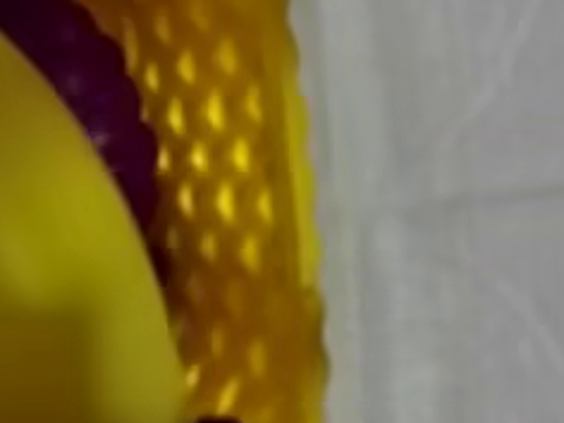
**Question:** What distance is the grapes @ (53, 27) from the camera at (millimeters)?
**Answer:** 257 mm

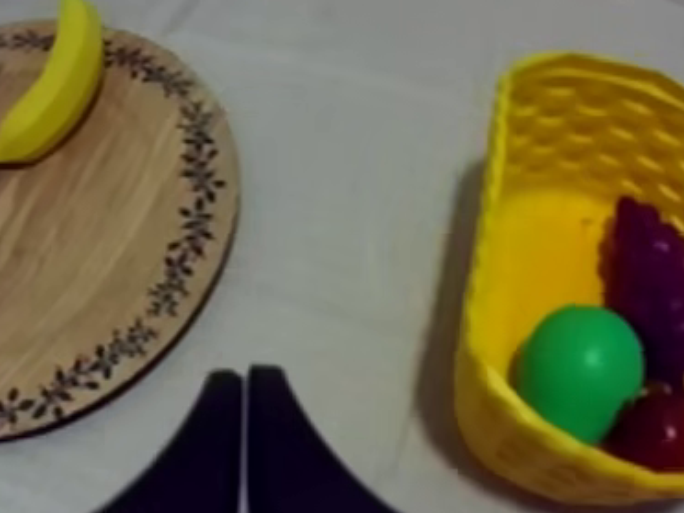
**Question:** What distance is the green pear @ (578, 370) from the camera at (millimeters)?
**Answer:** 327 mm

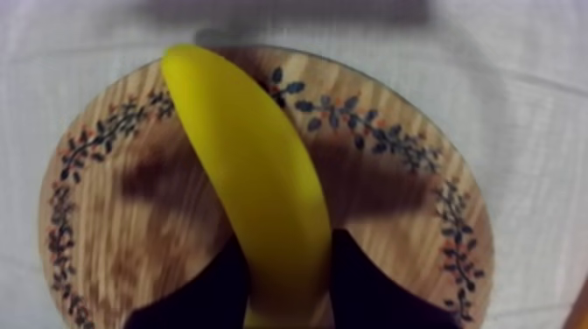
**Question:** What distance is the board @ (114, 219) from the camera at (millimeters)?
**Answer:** 180 mm

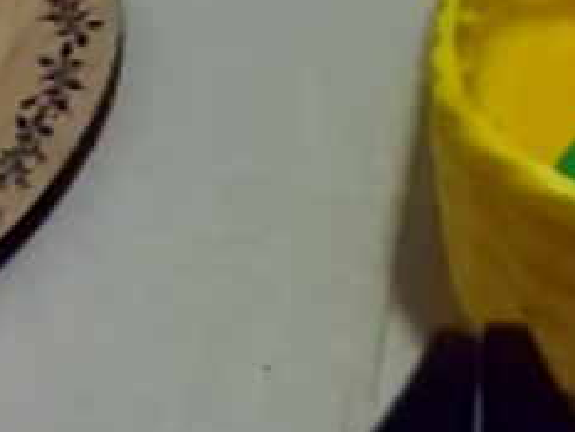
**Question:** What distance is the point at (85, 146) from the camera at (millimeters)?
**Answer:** 360 mm

